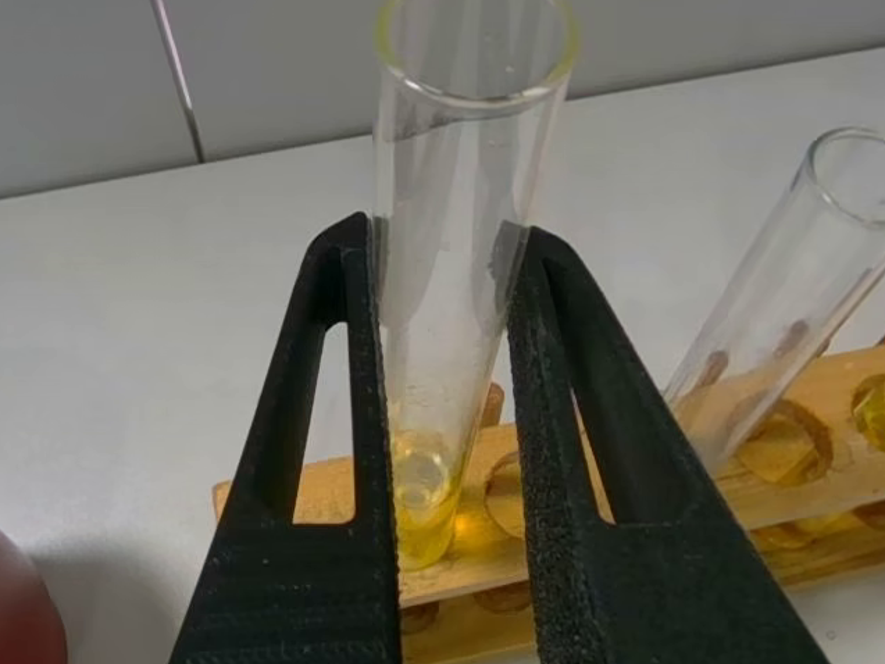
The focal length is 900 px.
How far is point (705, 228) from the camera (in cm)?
35.6
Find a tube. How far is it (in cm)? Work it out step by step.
Location: (856, 206)
Opposite edges: (745, 254), (835, 328)
Size in pixels = sqrt((835 - 745)**2 + (328 - 254)**2) = 117 px
Physical size ~ 1.7 cm
Distance = focal length * physical size / size in pixels = 900 * 1.7 / 117 = 13.1 cm
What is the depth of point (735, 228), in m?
0.355
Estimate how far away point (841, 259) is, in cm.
12.3
